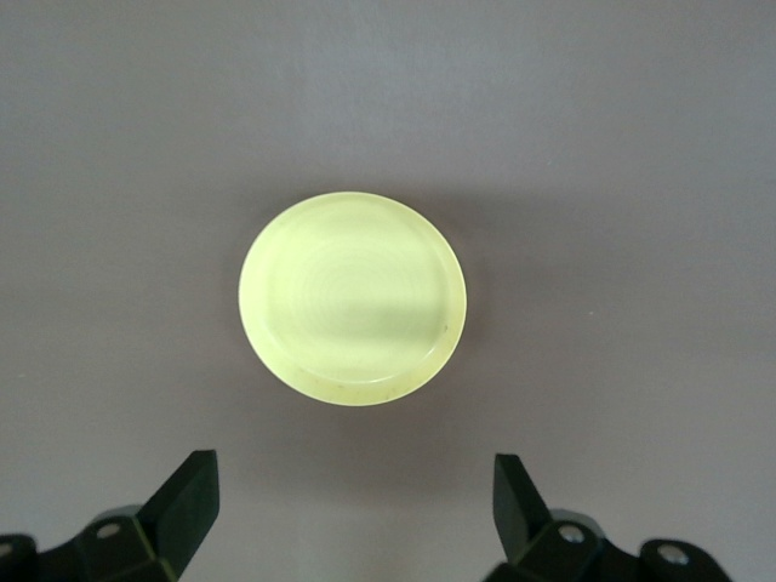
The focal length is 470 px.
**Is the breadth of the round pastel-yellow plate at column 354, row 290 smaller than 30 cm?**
Yes.

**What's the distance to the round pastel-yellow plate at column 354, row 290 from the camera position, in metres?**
The distance between the lens and the round pastel-yellow plate at column 354, row 290 is 0.397 m.

